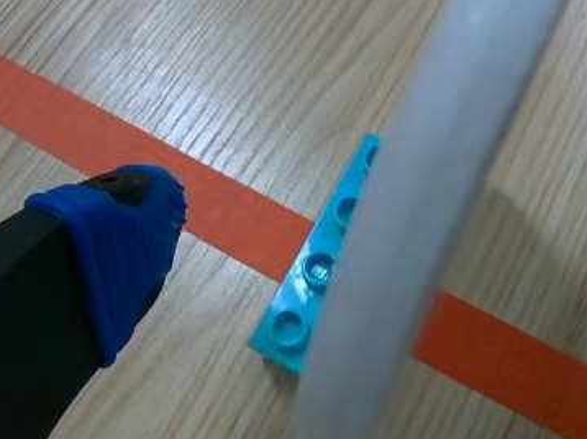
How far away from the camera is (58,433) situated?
179mm

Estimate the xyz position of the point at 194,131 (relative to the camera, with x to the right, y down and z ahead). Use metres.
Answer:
(-0.030, -0.027, 0.202)

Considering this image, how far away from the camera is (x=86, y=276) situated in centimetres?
9.6

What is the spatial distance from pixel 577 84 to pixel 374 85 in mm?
65

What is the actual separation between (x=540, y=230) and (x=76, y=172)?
0.139 m

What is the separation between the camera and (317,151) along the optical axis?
0.196 meters

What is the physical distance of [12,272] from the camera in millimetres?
83

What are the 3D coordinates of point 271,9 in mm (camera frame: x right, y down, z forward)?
(-7, -71, 213)

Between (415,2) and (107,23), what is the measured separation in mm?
103

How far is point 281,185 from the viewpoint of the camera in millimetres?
194

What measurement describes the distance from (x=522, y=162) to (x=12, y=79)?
164 millimetres

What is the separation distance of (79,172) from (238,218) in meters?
0.052

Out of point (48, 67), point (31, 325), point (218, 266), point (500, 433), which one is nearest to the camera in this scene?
point (31, 325)

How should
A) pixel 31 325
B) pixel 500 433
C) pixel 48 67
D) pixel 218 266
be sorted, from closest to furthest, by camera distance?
pixel 31 325 → pixel 500 433 → pixel 218 266 → pixel 48 67

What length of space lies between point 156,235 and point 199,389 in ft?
0.262

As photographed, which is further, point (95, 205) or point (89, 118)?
point (89, 118)

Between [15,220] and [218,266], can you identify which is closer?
[15,220]

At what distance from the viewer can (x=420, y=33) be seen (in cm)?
20.5

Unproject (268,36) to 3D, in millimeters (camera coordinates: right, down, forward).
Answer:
(-8, -60, 210)

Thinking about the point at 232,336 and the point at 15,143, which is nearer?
the point at 232,336

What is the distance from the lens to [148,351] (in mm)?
183

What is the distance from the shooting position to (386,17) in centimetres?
20.8

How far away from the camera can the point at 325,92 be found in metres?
0.202
